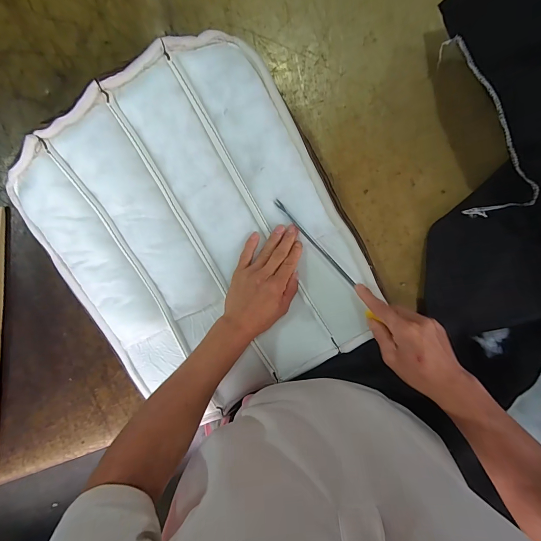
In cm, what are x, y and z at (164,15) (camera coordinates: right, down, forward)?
(-14.9, -35.5, 43.0)

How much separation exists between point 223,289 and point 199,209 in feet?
0.399

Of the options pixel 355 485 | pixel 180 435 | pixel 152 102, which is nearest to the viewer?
pixel 355 485

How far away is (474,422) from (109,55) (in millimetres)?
651

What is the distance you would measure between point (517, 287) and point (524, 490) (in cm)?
27.7

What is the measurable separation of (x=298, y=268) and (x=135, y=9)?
42.7cm

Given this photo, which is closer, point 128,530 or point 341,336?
point 128,530

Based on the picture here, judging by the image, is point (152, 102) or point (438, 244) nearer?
point (152, 102)

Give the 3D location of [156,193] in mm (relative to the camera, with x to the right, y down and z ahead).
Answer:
(-156, -105, 418)

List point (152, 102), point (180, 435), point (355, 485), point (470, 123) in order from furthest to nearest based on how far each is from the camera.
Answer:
point (470, 123) > point (152, 102) > point (180, 435) > point (355, 485)

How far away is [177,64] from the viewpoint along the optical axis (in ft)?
1.254

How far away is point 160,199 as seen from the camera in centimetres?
42.0

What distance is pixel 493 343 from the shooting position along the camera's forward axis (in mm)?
514

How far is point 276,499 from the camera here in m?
0.213

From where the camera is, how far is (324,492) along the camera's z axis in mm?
222

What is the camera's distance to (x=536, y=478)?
1.051ft

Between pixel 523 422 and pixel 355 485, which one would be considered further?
pixel 523 422

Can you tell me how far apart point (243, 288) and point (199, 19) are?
0.378 meters

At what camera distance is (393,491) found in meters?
0.219

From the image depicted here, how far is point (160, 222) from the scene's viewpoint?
420mm

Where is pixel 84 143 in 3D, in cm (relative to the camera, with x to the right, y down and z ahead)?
(-23.7, -16.1, 38.3)

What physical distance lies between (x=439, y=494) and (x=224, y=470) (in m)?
0.159

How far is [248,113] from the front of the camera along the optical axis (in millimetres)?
411
